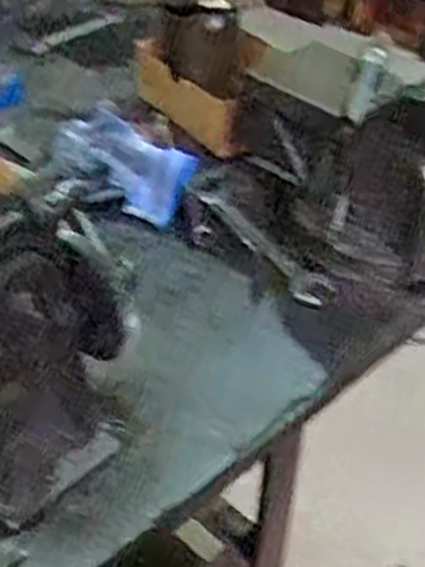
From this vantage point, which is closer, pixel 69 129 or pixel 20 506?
pixel 20 506

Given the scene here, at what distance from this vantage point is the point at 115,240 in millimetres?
646

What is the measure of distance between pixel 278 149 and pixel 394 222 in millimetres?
132

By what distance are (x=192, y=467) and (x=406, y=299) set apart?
9.68 inches

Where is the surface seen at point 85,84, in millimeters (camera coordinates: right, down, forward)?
(-129, -203, 844)

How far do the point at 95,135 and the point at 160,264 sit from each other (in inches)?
5.83

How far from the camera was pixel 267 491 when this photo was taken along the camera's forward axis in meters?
1.060

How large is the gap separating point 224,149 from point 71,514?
15.91 inches

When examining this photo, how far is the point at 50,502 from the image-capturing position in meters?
0.464

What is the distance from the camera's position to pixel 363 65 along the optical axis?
0.676m

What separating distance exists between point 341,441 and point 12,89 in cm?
64.9

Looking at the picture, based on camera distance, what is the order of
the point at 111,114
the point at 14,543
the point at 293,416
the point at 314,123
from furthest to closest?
the point at 111,114, the point at 314,123, the point at 293,416, the point at 14,543

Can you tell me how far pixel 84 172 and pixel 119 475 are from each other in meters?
0.298

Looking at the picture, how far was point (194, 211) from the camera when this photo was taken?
700 millimetres

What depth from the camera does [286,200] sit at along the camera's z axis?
0.698 m

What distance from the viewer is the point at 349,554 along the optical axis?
1.097m

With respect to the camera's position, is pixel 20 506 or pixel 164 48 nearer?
pixel 20 506

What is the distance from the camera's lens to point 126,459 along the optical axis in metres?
0.489

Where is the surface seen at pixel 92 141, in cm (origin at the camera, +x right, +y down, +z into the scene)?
(-10.4, -12.3, 71.2)

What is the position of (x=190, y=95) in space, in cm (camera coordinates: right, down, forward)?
(-2.1, -18.0, 79.0)

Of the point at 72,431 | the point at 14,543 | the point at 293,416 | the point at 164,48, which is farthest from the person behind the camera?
the point at 164,48

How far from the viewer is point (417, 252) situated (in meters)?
0.634

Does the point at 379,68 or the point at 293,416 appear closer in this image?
the point at 293,416
